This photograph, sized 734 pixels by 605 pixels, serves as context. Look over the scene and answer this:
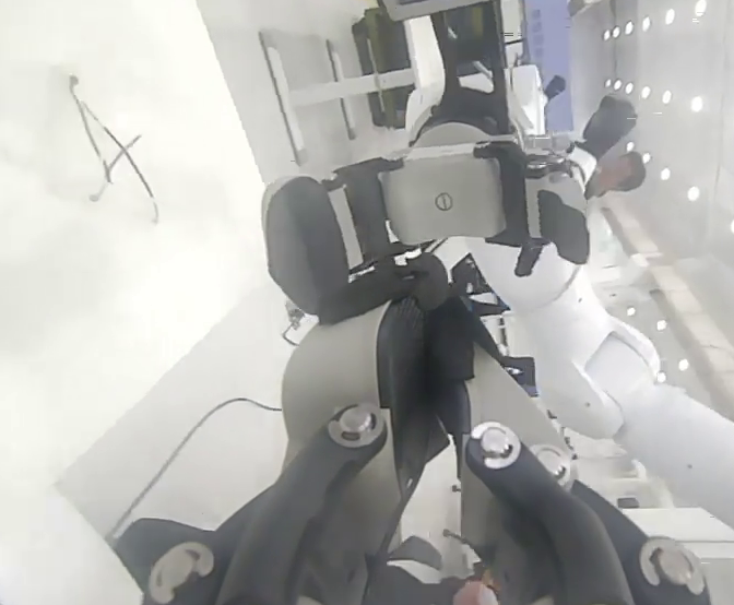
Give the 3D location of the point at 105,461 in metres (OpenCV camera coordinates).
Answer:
(-0.549, 0.349, 1.144)

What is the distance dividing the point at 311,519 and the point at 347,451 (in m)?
0.01

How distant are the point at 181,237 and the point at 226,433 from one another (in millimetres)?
1148

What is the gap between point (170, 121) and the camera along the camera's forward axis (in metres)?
0.48

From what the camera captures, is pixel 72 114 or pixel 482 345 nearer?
pixel 482 345

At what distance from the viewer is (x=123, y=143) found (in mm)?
428

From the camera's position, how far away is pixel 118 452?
1.17 m

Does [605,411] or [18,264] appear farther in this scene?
[605,411]

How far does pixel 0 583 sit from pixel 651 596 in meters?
0.74

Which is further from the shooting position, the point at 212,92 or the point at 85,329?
the point at 212,92

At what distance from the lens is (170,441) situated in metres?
1.31

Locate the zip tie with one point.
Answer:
(106, 159)

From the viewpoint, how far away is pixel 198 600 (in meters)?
0.07

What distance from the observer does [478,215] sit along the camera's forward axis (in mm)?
229

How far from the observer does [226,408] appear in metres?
1.52

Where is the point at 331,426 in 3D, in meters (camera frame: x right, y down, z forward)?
(-0.006, 0.025, 0.097)

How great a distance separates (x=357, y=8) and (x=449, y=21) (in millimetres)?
3140

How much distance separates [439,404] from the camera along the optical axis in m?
0.12
